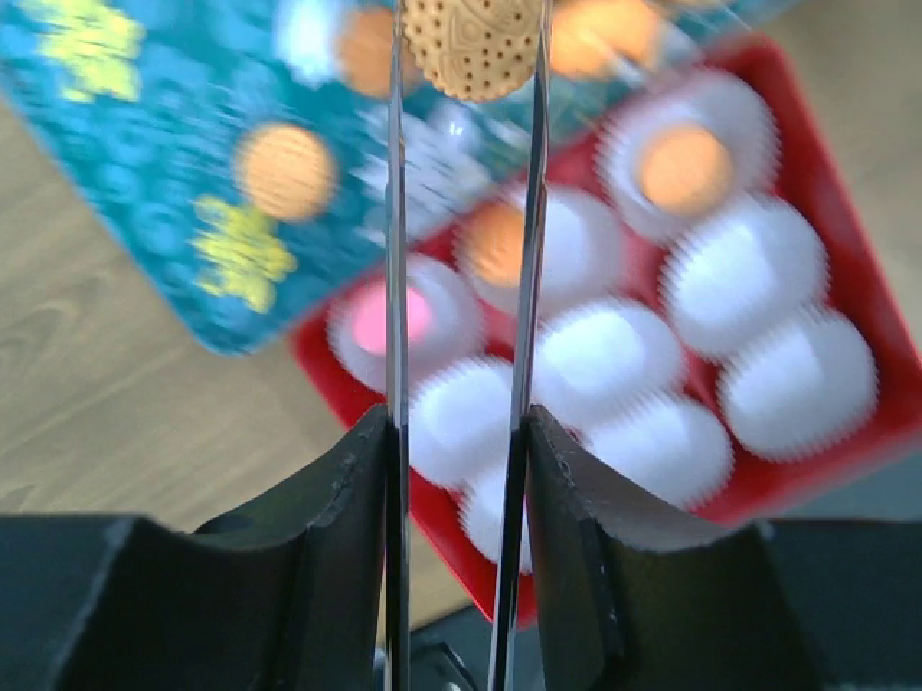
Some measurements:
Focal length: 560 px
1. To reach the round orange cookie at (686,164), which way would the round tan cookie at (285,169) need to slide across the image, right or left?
right
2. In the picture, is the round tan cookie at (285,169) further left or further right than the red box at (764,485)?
left
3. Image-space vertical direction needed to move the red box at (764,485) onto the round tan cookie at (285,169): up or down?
up
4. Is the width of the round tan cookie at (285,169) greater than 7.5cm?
no
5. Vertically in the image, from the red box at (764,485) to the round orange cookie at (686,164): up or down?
up
